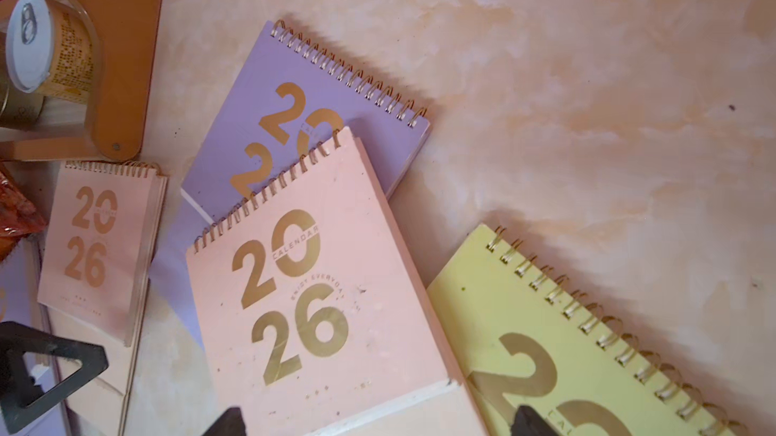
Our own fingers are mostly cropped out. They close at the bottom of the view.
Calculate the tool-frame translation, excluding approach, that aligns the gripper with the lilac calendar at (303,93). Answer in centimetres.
It's 5.0 cm to the left and 5.5 cm up.
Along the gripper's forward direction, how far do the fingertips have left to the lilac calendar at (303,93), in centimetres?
19.0 cm or so.
